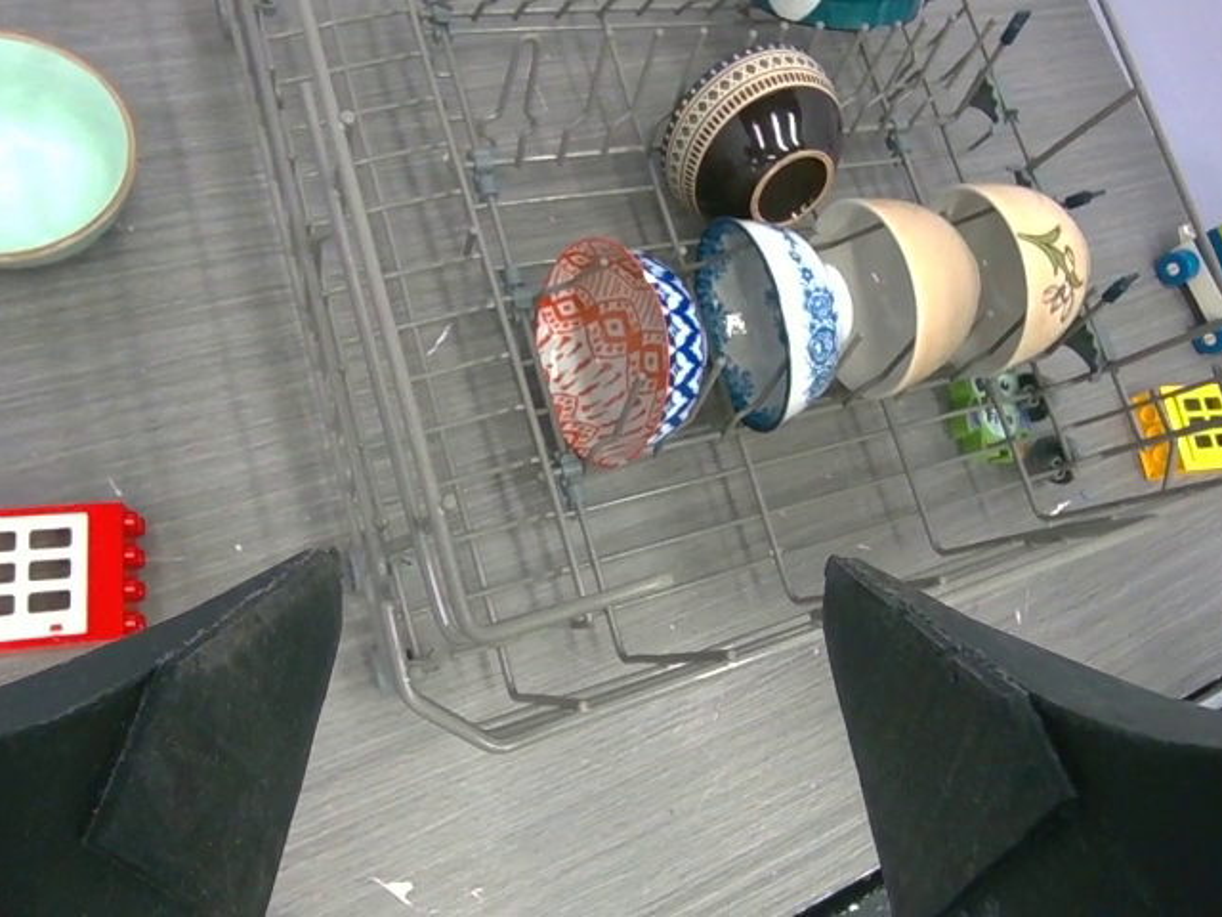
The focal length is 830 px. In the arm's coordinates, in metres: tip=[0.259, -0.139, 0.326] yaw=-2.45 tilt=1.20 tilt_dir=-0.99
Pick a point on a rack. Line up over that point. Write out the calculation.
Rack: at (619, 553)
Where the gripper would land: (418, 670)
Offset right in the image ≈ 0.111 m
Offset up in the image ≈ 0.070 m
Image right, in the arm's axes = (cos(yaw), sin(yaw)) = (cos(-2.45), sin(-2.45)) = (-0.770, -0.638)
Image up, in the arm's axes = (-sin(yaw), cos(yaw)) = (0.638, -0.770)
Move = offset right × image right + offset up × image up = 0.111 × (-0.770, -0.638) + 0.070 × (0.638, -0.770) = (-0.041, -0.125) m
New position = tip + move = (0.259, -0.139) + (-0.041, -0.125) = (0.218, -0.264) m
Distance to move = √((-0.041)² + (-0.125)²) = 0.132 m
Lined up already (within 0.02 m)? 0.132 ≥ 0.02, so no
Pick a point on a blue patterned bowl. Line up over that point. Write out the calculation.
Blue patterned bowl: at (747, 291)
Where the gripper would land: (418, 670)
Offset right in the image ≈ 0.167 m
Offset up in the image ≈ 0.213 m
Image right, in the arm's axes = (cos(yaw), sin(yaw)) = (cos(-2.45), sin(-2.45)) = (-0.770, -0.638)
Image up, in the arm's axes = (-sin(yaw), cos(yaw)) = (0.638, -0.770)
Move = offset right × image right + offset up × image up = 0.167 × (-0.770, -0.638) + 0.213 × (0.638, -0.770) = (0.007, -0.271) m
New position = tip + move = (0.259, -0.139) + (0.007, -0.271) = (0.266, -0.410) m
Distance to move = √(0.007² + (-0.271)²) = 0.271 m
Lined up already (within 0.02 m)? 0.271 ≥ 0.02, so no
